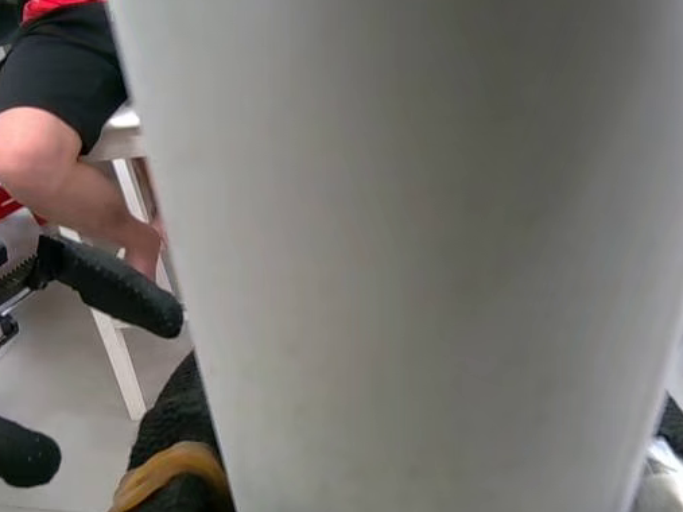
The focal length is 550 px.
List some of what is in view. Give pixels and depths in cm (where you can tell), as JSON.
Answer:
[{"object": "person", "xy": [59, 101]}, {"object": "leg", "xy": [435, 235], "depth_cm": 4.4}]

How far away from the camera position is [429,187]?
43 millimetres

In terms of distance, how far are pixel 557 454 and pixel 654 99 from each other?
3.3 centimetres

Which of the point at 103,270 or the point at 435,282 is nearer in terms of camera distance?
the point at 435,282

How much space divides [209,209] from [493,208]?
2.4 cm

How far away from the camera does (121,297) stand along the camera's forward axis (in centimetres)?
26.0

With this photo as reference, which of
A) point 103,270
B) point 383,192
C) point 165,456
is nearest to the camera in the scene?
point 383,192

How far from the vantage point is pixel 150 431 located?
6.8 centimetres

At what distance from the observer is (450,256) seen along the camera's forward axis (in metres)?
0.044

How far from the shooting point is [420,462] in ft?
0.171

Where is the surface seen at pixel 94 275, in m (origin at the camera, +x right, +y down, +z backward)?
(-0.116, 0.009, -0.255)

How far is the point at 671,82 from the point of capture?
0.040 metres

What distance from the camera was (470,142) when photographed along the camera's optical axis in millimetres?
42

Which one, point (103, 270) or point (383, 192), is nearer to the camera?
point (383, 192)

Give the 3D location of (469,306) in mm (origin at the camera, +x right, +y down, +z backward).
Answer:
(11, 4, -46)

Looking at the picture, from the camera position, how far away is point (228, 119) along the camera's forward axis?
4.3 centimetres

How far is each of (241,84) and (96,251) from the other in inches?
9.73

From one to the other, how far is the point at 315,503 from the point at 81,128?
888 mm
